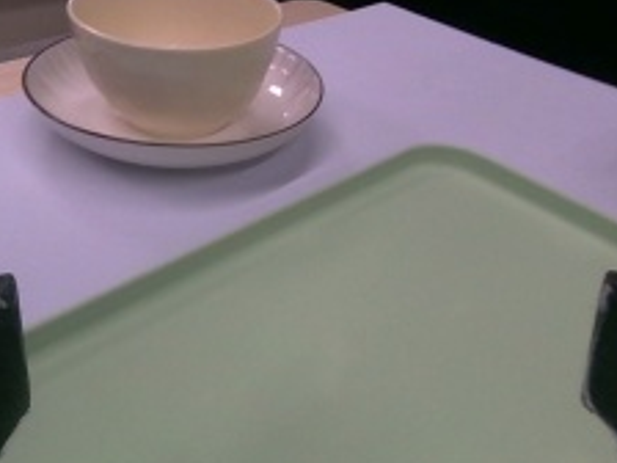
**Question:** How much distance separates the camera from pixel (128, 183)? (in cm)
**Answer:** 32.3

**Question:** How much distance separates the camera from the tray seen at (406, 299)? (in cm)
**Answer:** 27.4

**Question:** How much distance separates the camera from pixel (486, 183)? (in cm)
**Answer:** 36.4

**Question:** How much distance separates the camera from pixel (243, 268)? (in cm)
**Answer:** 27.3

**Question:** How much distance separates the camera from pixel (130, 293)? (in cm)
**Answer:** 24.1

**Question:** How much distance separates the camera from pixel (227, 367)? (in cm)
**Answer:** 22.8

